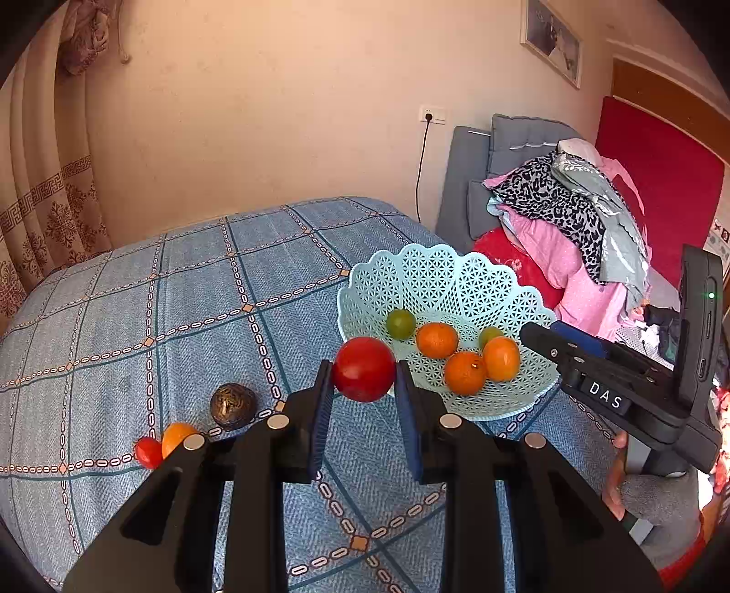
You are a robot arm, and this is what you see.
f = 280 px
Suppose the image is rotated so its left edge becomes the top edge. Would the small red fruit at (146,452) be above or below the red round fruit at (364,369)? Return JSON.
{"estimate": "above"}
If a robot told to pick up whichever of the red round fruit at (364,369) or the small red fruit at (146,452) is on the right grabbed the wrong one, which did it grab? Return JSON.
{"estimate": "the small red fruit"}
